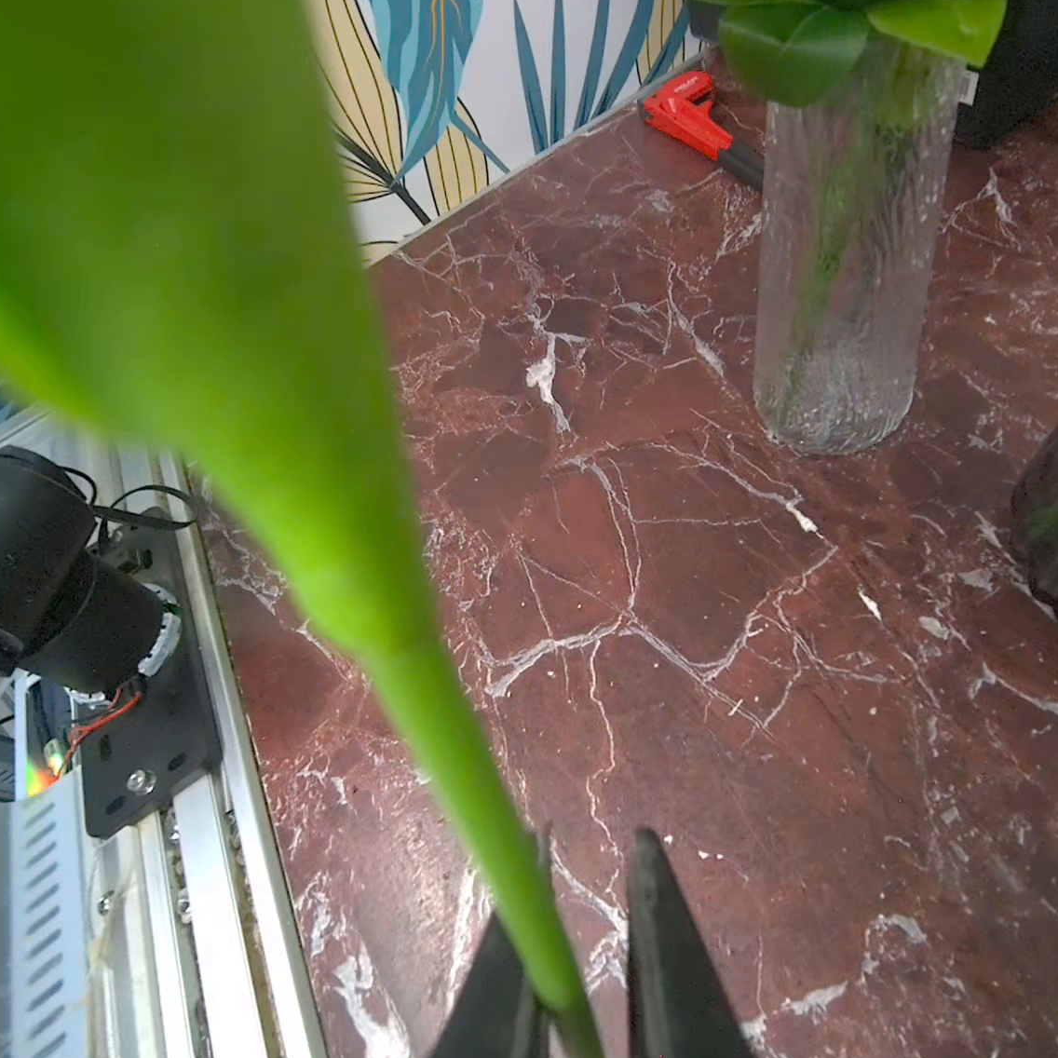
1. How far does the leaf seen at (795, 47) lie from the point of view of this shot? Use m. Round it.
I'd estimate 0.19 m.
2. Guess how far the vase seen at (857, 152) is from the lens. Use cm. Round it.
It's about 23 cm away.
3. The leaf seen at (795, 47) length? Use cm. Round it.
I'd put the leaf seen at (795, 47) at 4 cm.
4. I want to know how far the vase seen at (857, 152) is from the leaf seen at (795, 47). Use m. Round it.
It comes to 0.05 m.
